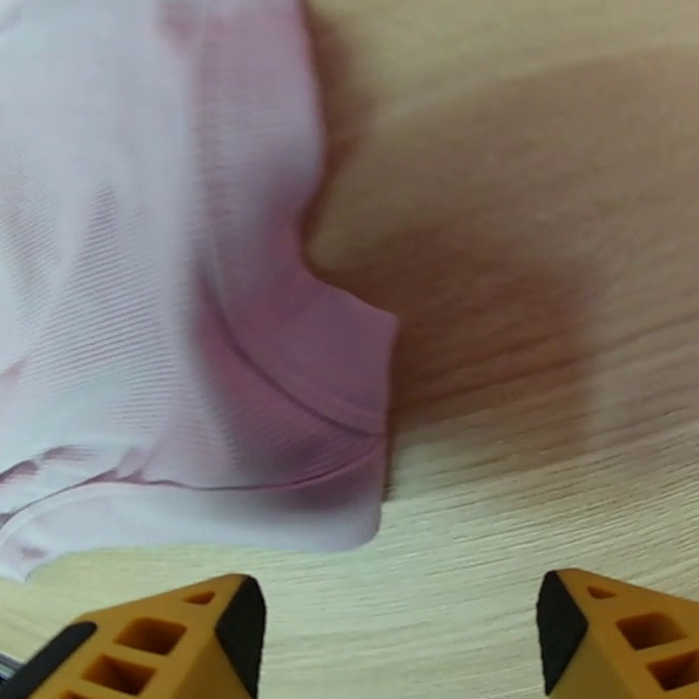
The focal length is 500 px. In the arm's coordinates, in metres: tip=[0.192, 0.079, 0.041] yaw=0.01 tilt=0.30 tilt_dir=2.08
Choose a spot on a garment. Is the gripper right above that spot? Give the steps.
Garment: at (138, 372)
Going straight down, the gripper lands at: (424, 514)
Offset right in the image ≈ -0.082 m
Offset up in the image ≈ 0.036 m
Image right, in the arm's axes = (cos(yaw), sin(yaw)) = (cos(0.01), sin(0.01)) = (1.000, 0.010)
Image up, in the arm's axes = (-sin(yaw), cos(yaw)) = (-0.010, 1.000)
Move = offset right · image right + offset up · image up = -0.082 · (1.000, 0.010) + 0.036 · (-0.010, 1.000) = (-0.082, 0.035) m
Target = tip + move = (0.192, 0.079) + (-0.082, 0.035) = (0.110, 0.114) m
Distance to move = √((-0.082)² + 0.035²) = 0.089 m
Lined up (within 0.02 m)? 0.089 ≥ 0.02, so no
